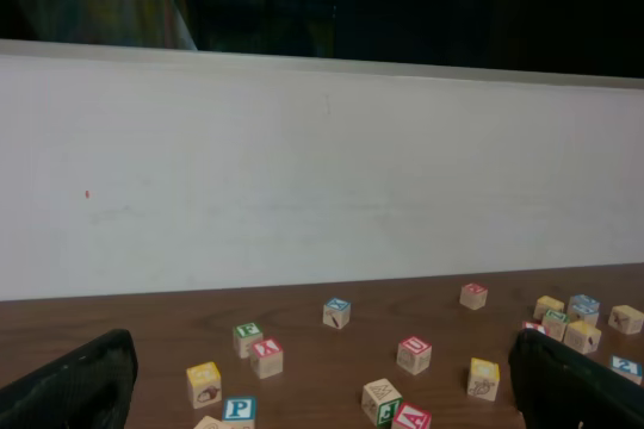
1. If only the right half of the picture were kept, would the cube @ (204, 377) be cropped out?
yes
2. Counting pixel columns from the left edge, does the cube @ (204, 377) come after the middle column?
no
